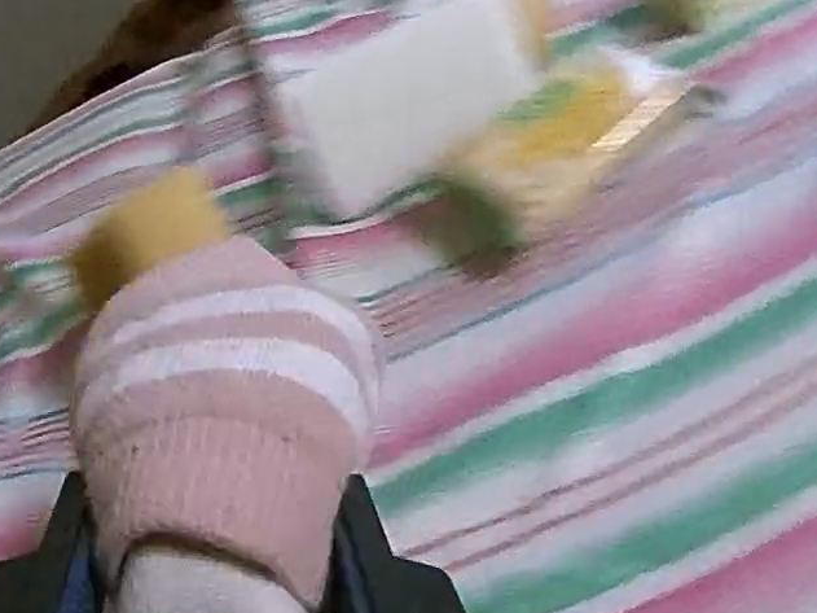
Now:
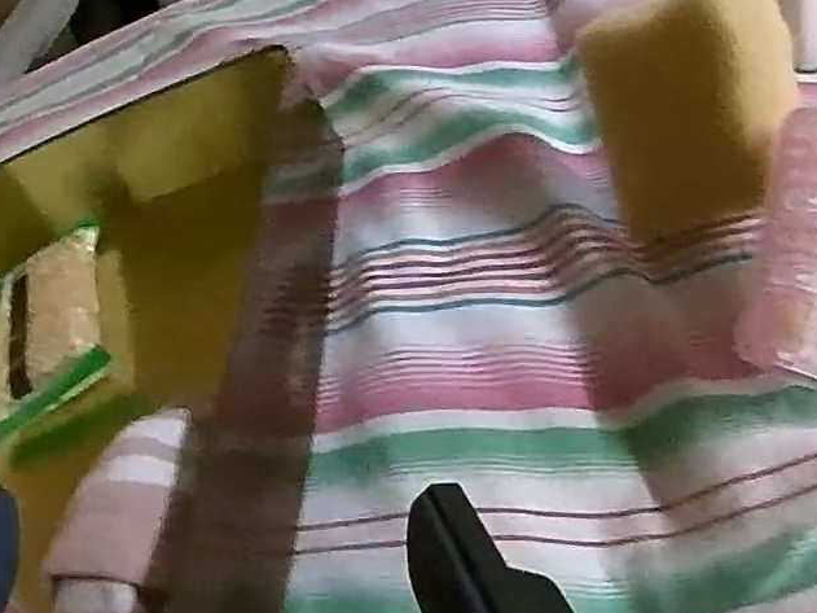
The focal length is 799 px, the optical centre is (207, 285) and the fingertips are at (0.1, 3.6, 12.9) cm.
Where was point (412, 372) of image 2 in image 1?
out of view
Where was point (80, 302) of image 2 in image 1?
out of view
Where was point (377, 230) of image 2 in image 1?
out of view
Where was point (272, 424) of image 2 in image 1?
out of view
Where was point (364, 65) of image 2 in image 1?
[17, 260]
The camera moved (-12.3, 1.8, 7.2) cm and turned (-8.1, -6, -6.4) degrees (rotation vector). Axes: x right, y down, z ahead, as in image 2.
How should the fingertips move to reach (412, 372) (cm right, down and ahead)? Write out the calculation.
Same point in image 1: out of view, so can't triangulate
Depth: about 22.6 cm
Right of the camera: about 6.0 cm
Down from the camera: about 2.5 cm
From the fingertips = (right, down, depth) - fingertips = (6.0, 2.5, 22.6) - (0.1, 3.6, 12.9) = (5.9, -1.1, 9.7) cm
Would closing now pinch that exact spot? no
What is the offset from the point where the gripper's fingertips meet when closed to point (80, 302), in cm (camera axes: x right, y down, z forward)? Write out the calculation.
Same point in image 1: out of view, so can't triangulate
Depth: about 32.5 cm
Right of the camera = (x - centre x) * depth / focal length = (80 - 207) * 32.5 / 799 = -5.2 cm
Down from the camera = (y - centre y) * depth / focal length = (302 - 285) * 32.5 / 799 = 0.7 cm
From the fingertips = (right, down, depth) - fingertips = (-5.2, 0.7, 32.5) - (0.1, 3.6, 12.9) = (-5.3, -2.9, 19.6) cm
Would closing now pinch that exact spot? no
